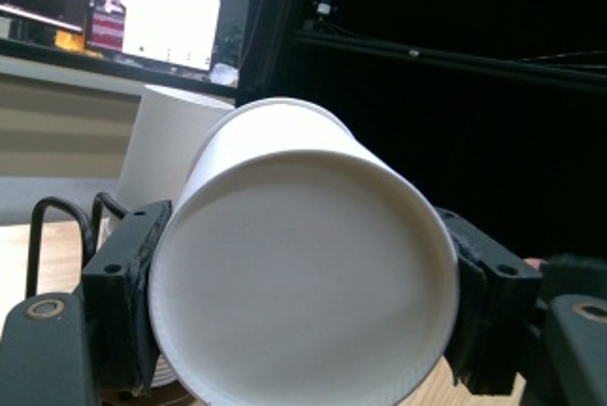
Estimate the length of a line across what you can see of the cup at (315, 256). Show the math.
Physical size ≈ 5.7 cm
Endpoints: (194, 395), (391, 171)
Size in the image = sqrt((391 - 194)^2 + (395 - 171)^2) = 298 px
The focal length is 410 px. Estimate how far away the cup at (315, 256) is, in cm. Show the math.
Depth = focal length * physical size / size in the image = 410 * 5.7 / 298 = 7.8 cm
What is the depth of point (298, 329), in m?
0.08
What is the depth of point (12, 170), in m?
1.44
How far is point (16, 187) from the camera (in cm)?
214.5
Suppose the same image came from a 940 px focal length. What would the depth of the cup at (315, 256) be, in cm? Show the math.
Depth = focal length * physical size / size in the image = 940 * 5.7 / 298 = 18.0 cm
